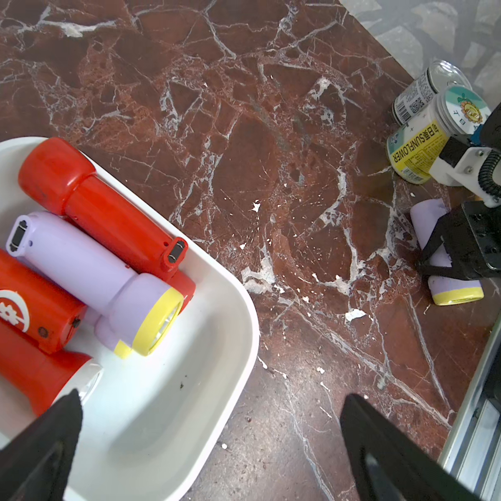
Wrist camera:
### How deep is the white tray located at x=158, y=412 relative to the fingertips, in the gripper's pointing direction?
~9.1 centimeters

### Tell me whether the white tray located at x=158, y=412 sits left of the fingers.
Yes

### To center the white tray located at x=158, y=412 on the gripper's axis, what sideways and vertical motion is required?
4.4 centimeters to the left, 13.5 centimeters down

